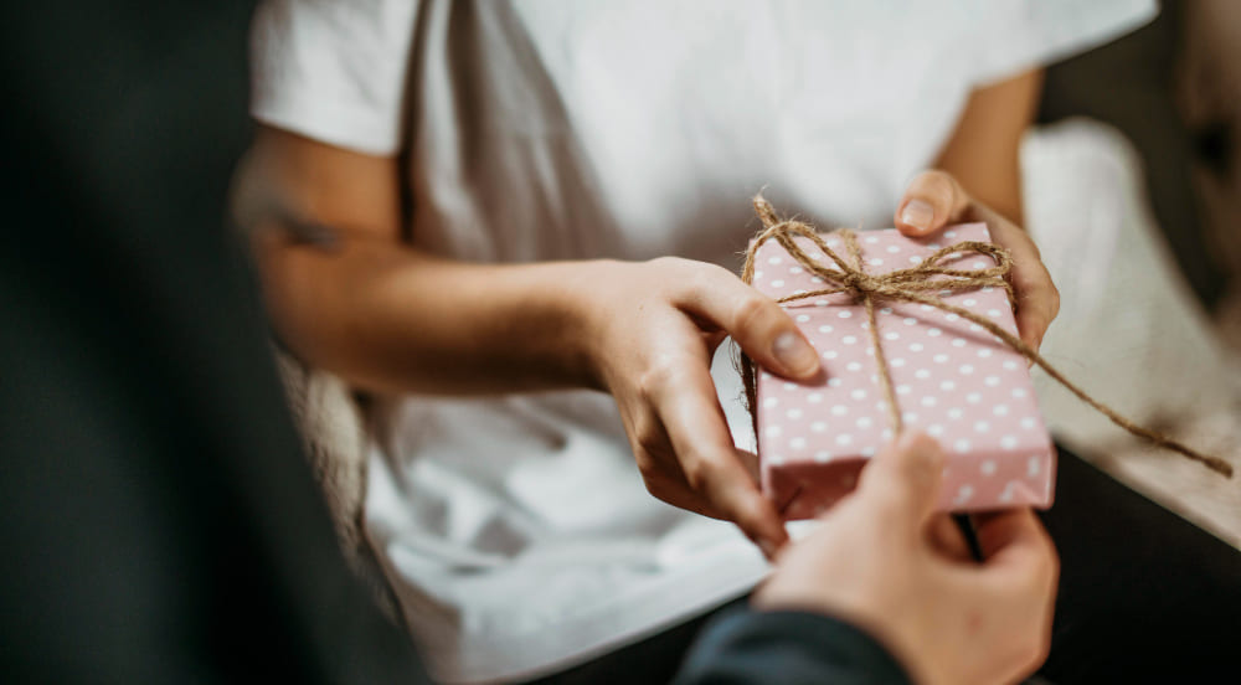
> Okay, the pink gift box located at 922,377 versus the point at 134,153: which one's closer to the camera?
Measured from the camera, the closer of the pink gift box located at 922,377 and the point at 134,153 is the point at 134,153.
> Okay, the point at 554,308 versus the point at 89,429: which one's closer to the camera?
Measured from the camera, the closer of the point at 554,308 and the point at 89,429 is the point at 89,429.
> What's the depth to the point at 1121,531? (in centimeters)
Along the camera's viewing axis, the point at 1121,531 is 58.5 cm out.
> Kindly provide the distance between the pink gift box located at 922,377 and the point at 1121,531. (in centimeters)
The Euclidean distance from the pink gift box located at 922,377 to the point at 1121,531 measures 26.0 cm.
